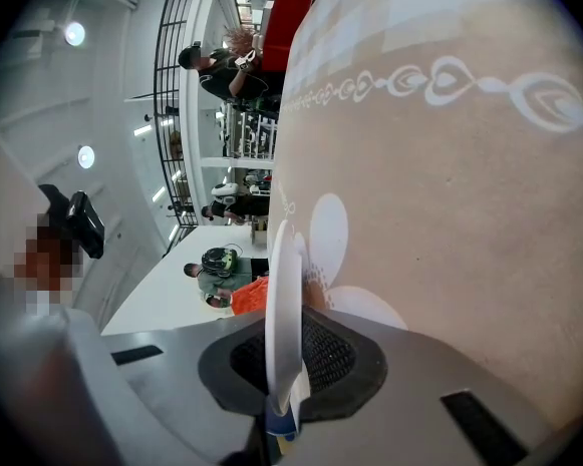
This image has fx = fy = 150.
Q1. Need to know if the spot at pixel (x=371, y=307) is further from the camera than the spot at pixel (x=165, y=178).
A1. nope

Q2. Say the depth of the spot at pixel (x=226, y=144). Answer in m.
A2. 3.72 m

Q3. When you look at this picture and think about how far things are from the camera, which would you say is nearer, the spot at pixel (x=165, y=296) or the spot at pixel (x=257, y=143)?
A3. the spot at pixel (x=165, y=296)

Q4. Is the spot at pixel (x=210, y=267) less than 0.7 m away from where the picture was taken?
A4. nope

